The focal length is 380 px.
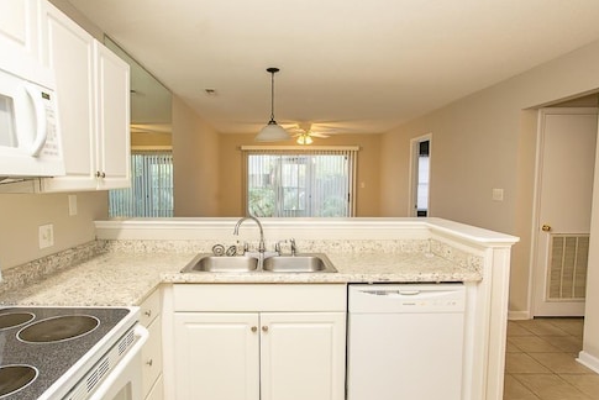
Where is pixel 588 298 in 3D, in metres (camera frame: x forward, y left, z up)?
(2.87, -2.09, -0.72)

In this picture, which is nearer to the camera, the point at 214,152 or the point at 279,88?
the point at 279,88

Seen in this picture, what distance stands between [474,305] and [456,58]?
211cm

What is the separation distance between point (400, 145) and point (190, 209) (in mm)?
3920

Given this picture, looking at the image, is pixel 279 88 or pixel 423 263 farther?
pixel 279 88

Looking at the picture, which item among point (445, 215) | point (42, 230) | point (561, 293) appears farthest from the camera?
point (445, 215)

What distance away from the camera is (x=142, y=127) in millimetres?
3573

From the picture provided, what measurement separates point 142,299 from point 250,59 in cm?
223

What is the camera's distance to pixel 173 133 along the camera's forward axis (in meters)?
4.04

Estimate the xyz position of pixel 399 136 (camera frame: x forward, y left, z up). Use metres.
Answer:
(6.86, -1.75, 1.11)

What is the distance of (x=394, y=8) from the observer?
2246 mm

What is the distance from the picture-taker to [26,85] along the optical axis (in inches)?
41.1

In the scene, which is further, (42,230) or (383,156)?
(383,156)

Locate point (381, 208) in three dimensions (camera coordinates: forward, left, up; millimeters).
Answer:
(7821, -1641, -173)

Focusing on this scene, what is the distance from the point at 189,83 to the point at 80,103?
2.34 m

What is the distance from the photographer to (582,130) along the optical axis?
11.9ft

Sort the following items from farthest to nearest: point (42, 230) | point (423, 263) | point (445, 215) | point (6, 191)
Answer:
point (445, 215), point (423, 263), point (42, 230), point (6, 191)

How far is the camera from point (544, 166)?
11.9ft

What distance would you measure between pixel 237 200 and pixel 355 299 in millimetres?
6083

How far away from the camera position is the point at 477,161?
14.0ft

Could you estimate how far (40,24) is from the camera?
1.30 meters

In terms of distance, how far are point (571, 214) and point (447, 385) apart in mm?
2611

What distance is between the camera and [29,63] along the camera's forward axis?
109cm
